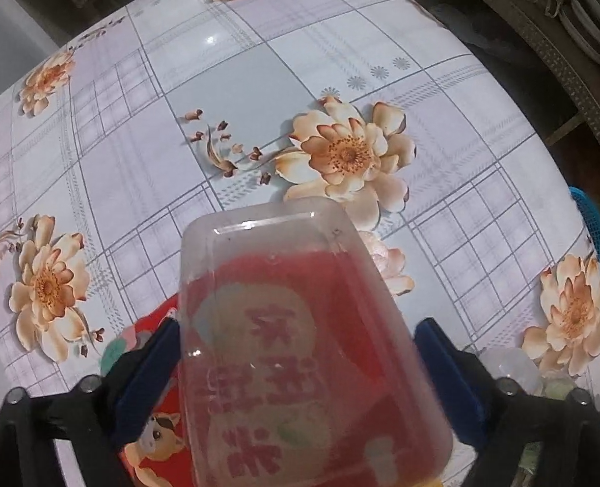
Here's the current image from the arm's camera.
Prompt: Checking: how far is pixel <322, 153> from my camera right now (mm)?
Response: 200 mm

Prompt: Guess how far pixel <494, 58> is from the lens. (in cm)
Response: 72.2 cm

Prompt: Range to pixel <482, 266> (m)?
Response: 0.182 m

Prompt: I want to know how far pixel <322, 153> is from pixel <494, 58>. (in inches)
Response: 39.7 in

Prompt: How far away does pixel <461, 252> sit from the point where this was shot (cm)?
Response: 18.5 cm

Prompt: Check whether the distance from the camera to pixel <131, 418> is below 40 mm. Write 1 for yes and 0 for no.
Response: 0

